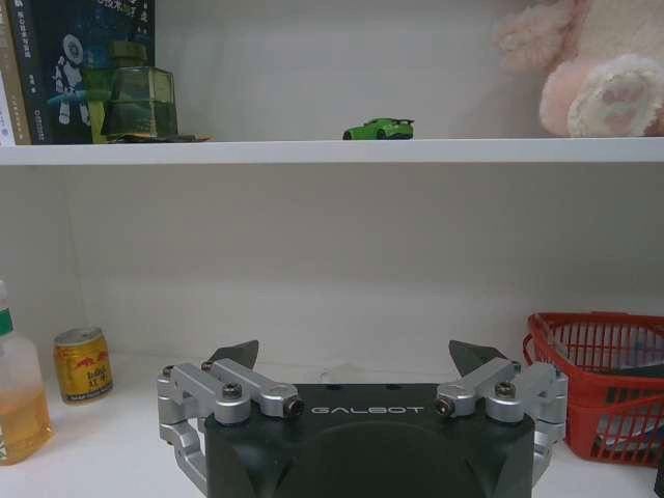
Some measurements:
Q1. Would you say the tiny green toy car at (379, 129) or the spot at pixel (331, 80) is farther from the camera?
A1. spot at pixel (331, 80)

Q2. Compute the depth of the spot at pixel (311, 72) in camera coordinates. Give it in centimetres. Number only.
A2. 55.8

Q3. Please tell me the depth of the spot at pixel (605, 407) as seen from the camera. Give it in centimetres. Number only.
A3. 41.6

